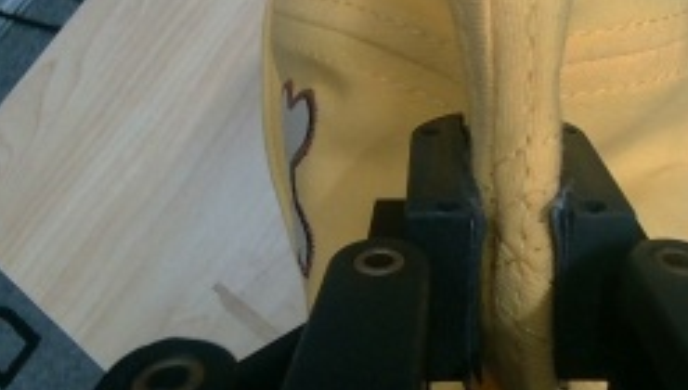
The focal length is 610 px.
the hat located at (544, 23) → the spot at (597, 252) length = 3.2 cm.
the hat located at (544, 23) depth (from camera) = 7.8 cm.
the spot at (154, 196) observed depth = 39.1 cm.
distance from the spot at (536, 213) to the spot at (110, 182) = 36.1 cm.
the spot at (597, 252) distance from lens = 7.7 cm.
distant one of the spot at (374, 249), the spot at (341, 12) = The spot at (341, 12).
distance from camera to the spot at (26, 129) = 41.8 cm.
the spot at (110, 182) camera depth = 40.0 cm.
